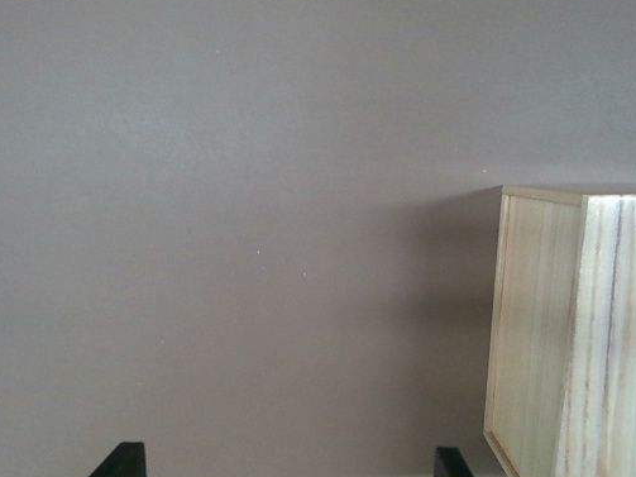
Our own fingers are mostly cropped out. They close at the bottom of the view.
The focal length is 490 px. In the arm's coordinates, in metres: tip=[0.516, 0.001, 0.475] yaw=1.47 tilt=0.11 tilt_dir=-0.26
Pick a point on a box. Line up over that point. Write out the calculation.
Box: at (621, 386)
Where the gripper would land: (320, 263)
Offset right in the image: about 0.279 m
Offset up in the image: about -0.085 m
Image right, in the arm's axes = (cos(yaw), sin(yaw)) = (cos(1.47), sin(1.47)) = (0.101, 0.995)
Image up, in the arm's axes = (-sin(yaw), cos(yaw)) = (-0.995, 0.101)
Move = offset right * image right + offset up * image up = 0.279 * (0.101, 0.995) + (-0.085) * (-0.995, 0.101) = (0.113, 0.269) m
Goal = tip + move = (0.516, 0.001) + (0.113, 0.269) = (0.629, 0.270) m
Length of the move = sqrt(0.113^2 + 0.269^2) = 0.292 m
Already lined up (within 0.02 m)? 0.292 >= 0.02, so no
